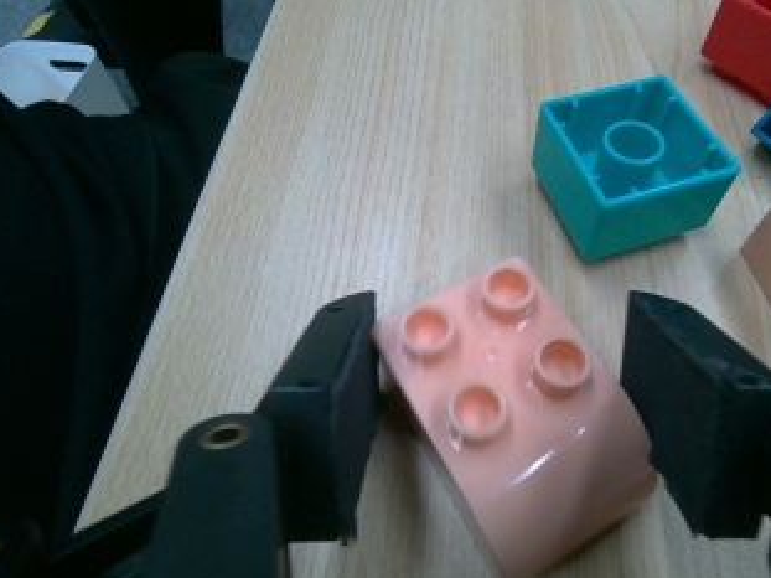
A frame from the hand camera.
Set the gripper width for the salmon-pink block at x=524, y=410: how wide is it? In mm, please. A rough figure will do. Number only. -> 29
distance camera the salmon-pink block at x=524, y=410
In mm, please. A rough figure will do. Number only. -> 87
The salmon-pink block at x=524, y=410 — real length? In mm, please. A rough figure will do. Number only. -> 48
